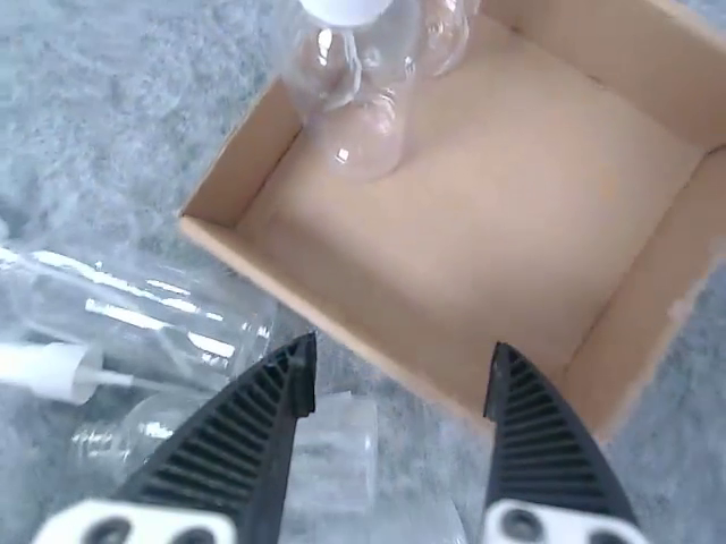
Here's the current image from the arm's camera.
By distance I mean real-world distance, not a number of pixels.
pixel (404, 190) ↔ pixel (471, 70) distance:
0.065 m
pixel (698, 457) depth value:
0.223 m
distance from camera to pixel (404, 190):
0.235 m
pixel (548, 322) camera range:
0.228 m
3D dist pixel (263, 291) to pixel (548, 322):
0.128 m
